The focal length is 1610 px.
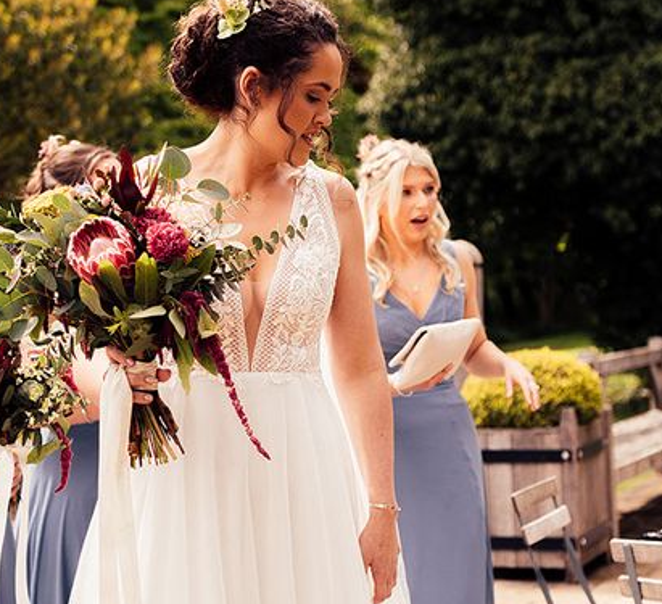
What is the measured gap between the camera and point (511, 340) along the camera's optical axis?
34593 millimetres

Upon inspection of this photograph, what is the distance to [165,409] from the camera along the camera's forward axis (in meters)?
3.06

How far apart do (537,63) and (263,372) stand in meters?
16.7

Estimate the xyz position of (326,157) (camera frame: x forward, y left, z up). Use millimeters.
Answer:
(3533, 10, 315)

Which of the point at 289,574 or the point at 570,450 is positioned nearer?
the point at 289,574

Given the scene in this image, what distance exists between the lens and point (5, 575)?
4.26 m

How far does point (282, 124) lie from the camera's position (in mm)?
3239

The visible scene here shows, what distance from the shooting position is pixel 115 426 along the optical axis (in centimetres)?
304

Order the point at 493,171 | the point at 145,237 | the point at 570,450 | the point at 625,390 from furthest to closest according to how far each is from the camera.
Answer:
the point at 493,171 > the point at 625,390 > the point at 570,450 > the point at 145,237

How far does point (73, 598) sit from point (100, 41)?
14.8 meters

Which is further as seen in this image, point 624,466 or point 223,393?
point 624,466

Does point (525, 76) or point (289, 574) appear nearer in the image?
point (289, 574)

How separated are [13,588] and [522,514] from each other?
2.12 meters

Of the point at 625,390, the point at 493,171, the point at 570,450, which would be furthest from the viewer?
the point at 493,171

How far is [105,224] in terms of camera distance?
293cm

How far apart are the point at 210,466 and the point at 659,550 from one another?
1.85 metres

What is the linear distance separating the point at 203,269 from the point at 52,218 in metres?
0.31

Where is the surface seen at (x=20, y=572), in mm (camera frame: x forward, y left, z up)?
(3296, 638, -555)

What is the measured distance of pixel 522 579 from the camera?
9.55 meters

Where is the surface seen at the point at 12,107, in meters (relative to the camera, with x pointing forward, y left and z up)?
(16.49, 3.22, 1.96)

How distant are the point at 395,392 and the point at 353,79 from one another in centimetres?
2254

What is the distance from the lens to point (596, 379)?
9.59m

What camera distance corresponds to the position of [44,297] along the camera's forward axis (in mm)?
2997
